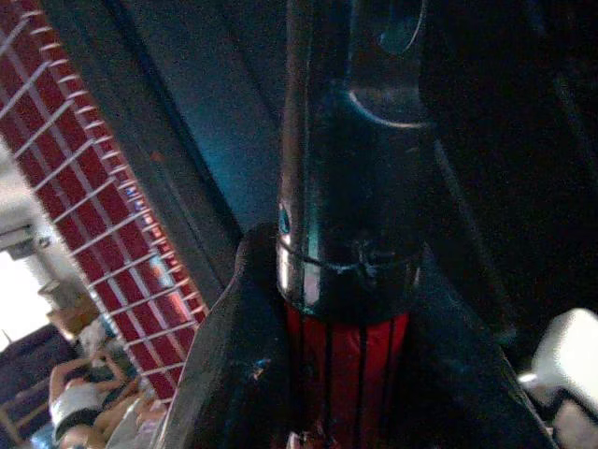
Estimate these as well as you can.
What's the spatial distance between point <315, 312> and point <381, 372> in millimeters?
about 15 millimeters

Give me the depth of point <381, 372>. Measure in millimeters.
about 60 millimeters

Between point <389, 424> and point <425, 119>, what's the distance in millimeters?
about 51 millimeters

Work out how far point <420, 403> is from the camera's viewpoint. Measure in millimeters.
about 57 millimeters

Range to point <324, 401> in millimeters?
about 62 millimeters

